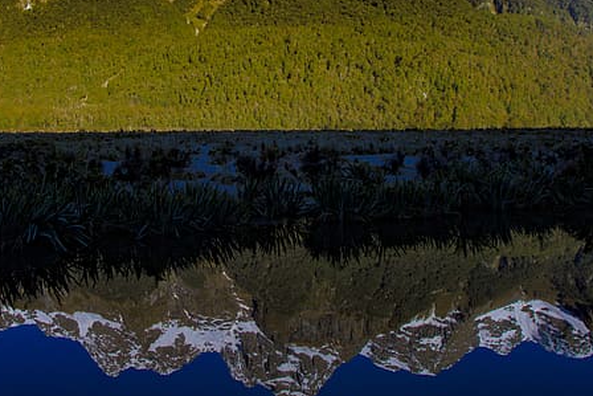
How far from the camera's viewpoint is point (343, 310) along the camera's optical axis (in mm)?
6067

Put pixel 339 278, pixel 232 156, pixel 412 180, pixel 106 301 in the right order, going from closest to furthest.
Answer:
1. pixel 106 301
2. pixel 339 278
3. pixel 412 180
4. pixel 232 156

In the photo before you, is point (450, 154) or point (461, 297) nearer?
point (461, 297)

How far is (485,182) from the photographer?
12.8m

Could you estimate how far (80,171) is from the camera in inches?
480

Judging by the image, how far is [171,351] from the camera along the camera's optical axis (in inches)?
197

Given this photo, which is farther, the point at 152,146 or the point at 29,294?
the point at 152,146

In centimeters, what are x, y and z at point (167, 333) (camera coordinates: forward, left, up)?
(539, 122, -123)

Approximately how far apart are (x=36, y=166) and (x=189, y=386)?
10.2 meters

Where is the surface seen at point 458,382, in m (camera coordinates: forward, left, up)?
(4.65, -1.12, -1.30)

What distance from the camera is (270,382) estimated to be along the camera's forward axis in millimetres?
4448

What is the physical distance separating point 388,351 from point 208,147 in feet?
50.1

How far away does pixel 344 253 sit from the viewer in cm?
866

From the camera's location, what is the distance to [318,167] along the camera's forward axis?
50.3 feet

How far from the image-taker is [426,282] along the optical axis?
7154 millimetres

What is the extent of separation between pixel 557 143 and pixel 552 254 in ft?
45.5

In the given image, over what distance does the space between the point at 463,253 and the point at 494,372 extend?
13.3 ft

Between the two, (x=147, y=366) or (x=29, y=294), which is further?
(x=29, y=294)

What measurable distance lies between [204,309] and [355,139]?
63.9 feet

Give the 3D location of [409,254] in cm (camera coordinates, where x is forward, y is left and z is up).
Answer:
(861, -151, -75)

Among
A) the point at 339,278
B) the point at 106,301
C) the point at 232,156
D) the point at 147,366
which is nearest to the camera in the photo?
the point at 147,366

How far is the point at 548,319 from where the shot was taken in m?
6.01

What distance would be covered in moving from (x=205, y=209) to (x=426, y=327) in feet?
17.2
